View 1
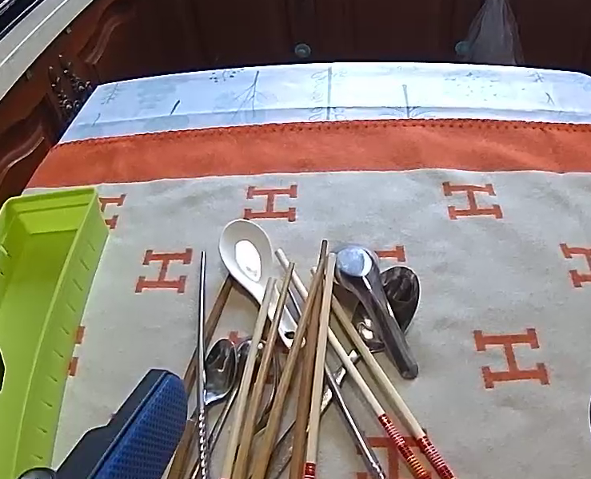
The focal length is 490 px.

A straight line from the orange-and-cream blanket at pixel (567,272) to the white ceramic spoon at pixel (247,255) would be 0.26 m long.
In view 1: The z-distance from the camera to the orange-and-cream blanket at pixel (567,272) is 0.34 m.
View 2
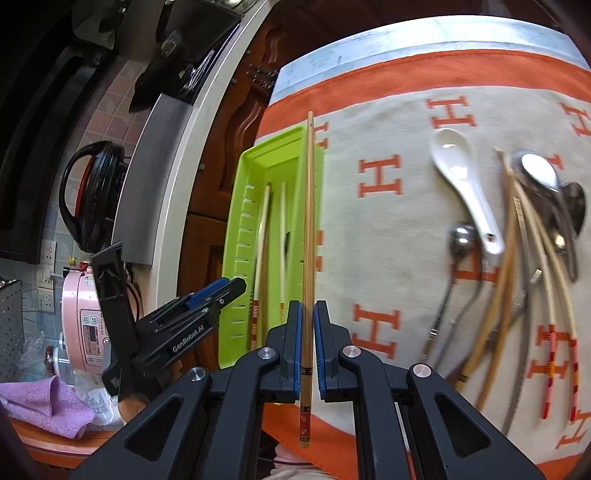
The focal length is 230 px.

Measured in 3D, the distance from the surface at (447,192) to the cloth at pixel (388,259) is 0.08 m.
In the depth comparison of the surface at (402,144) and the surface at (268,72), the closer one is the surface at (402,144).
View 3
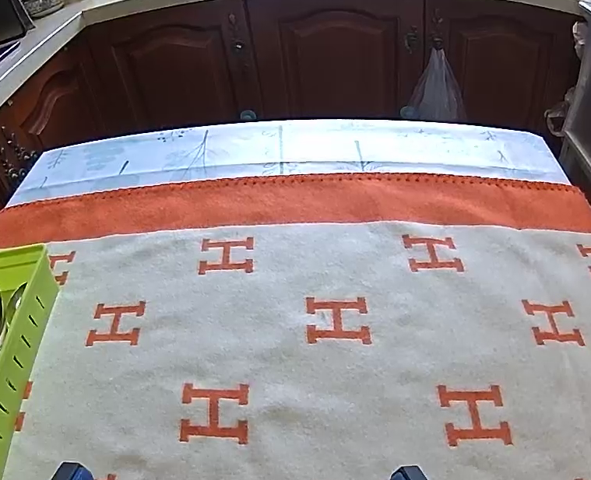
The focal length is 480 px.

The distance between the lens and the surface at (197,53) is 0.99 m.
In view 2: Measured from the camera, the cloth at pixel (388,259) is 0.20 m away.
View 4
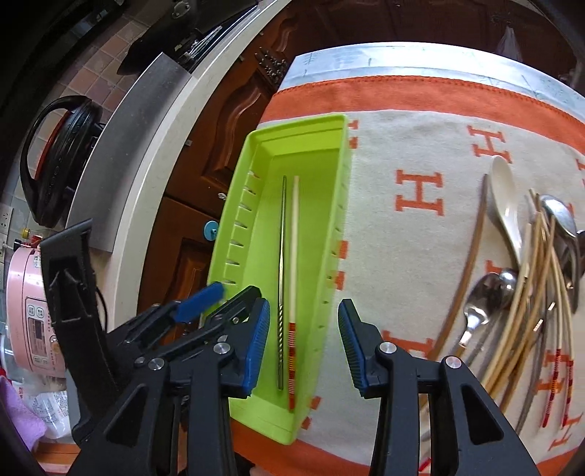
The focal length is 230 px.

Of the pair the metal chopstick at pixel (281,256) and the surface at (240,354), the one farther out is the metal chopstick at pixel (281,256).
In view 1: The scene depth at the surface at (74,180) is 0.50 m.
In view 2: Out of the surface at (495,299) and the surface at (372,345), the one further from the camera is the surface at (372,345).
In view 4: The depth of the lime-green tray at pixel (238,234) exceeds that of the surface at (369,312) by 0.05 m.
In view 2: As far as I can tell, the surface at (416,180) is 0.18 m from the camera.
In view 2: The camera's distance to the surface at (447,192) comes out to 0.16 m.
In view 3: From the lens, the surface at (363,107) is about 1.07 m away.
